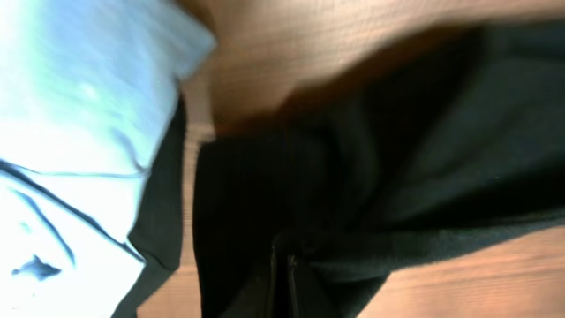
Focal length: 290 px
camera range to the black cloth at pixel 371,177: 7.7 inches
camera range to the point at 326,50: 7.3 inches
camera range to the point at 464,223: 7.8 inches
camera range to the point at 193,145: 8.7 inches
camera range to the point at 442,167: 7.4 inches
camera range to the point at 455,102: 7.0 inches
